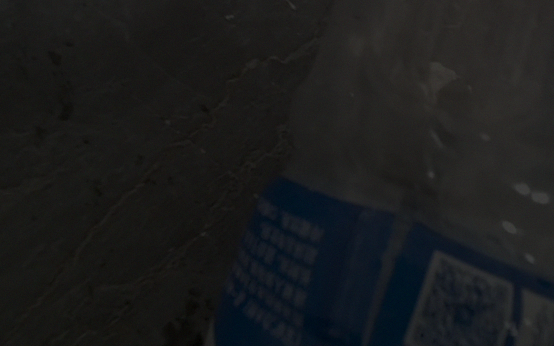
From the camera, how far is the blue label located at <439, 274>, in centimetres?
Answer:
6.1 cm
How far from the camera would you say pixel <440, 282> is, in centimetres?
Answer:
6.1 cm
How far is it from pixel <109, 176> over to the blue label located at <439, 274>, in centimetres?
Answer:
8.0 cm
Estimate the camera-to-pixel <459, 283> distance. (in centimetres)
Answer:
6.1 cm
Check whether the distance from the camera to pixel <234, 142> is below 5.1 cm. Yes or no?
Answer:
No
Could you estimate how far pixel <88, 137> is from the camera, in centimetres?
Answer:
11.6 cm
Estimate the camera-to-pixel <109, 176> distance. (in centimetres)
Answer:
11.7 cm
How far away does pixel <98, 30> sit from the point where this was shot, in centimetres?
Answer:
11.3 cm
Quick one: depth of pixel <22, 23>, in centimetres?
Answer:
11.2 cm
